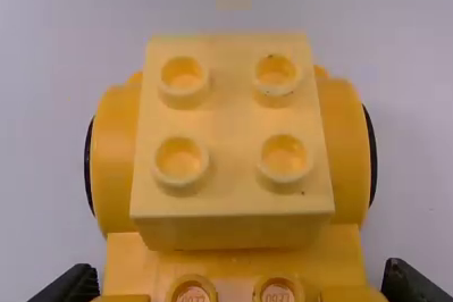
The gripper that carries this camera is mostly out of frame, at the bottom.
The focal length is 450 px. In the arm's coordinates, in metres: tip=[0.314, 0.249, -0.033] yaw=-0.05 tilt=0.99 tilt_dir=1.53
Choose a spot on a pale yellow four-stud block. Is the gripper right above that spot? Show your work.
Pale yellow four-stud block: pixel (232, 136)
Going straight down, the gripper lands at: (238, 287)
Gap right in the picture ≈ 0.000 m
Gap up in the picture ≈ 0.019 m
Picture right, in the arm's axes = (cos(yaw), sin(yaw)) = (cos(-0.05), sin(-0.05)) = (0.999, -0.050)
Picture up, in the arm's axes = (-sin(yaw), cos(yaw)) = (0.050, 0.999)
Move = gap right × picture right + gap up × picture up = 0.000 × (0.999, -0.050) + 0.019 × (0.050, 0.999) = (0.001, 0.019) m
New position = tip + move = (0.314, 0.249) + (0.001, 0.019) = (0.315, 0.268) m
Length of the move = √(0.001² + 0.019²) = 0.019 m
Lined up (within 0.02 m)? 0.019 < 0.02, so yes
